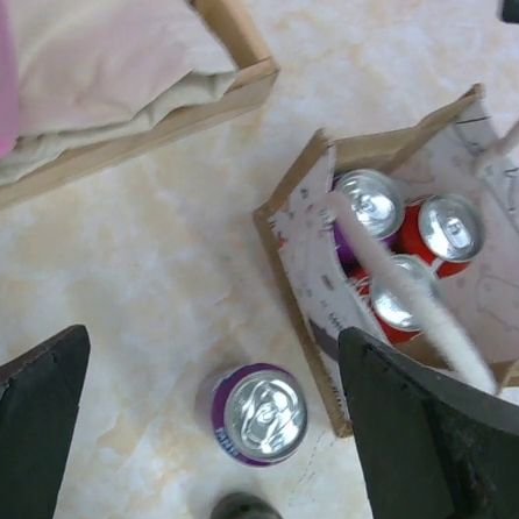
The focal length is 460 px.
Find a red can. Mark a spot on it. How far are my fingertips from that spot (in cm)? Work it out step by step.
Where the fingertips would meet: at (213, 338), depth ~ 14.9 cm
Red can: at (443, 226), depth ~ 33.1 cm
Ahead = object depth - fingertip depth = 33.1 - 14.9 = 18.2 cm
Right of the fingertips ~ 17.0 cm
Down from the fingertips ~ -5.8 cm
Distance = sqrt(ahead**2 + right**2 + down**2) = sqrt(18.2**2 + 17.0**2 + (-5.8)**2) = 25.6 cm
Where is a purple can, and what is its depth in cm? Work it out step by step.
Position in the image: (253, 404)
Edge pixels: (240, 366), (270, 464)
Size in the image = sqrt((270 - 240)**2 + (464 - 366)**2) = 102 px
Actual size ~ 6.1 cm
Distance from the camera = focal length * actual size / size in the image = 460 * 6.1 / 102 = 27.5 cm
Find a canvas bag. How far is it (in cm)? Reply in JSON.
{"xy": [503, 296], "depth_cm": 35.9}
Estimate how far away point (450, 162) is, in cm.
35.5
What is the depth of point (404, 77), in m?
0.505
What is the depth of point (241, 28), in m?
0.417
